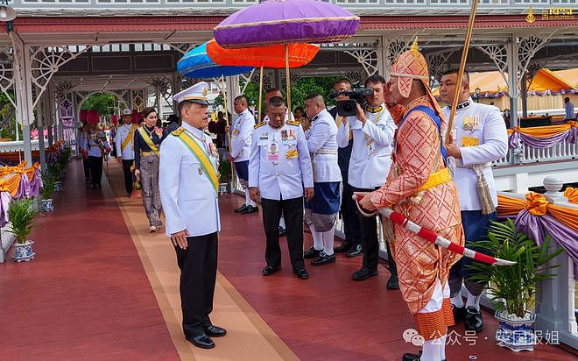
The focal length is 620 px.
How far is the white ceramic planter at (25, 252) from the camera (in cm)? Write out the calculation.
Edge pixels: (13, 252), (35, 252)
Real size ≈ 26.4 cm
Size in pixels = 35 − 13 = 22 px
Distance = focal length × real size ÷ size in pixels = 620 × 26.4 ÷ 22 = 744.0 cm
